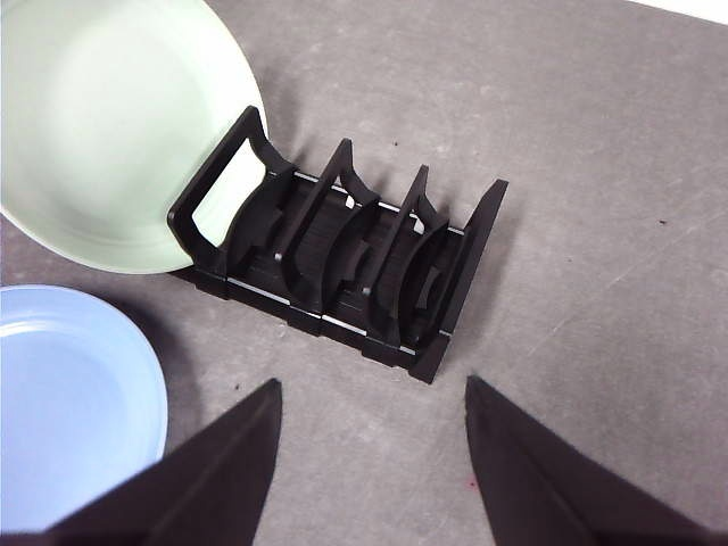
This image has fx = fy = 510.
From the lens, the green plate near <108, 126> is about 33 centimetres away.
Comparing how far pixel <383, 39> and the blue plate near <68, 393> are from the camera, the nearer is the blue plate near <68, 393>.
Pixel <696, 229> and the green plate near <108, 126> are 44 centimetres apart.
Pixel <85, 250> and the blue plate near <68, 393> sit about 9 centimetres from each other.
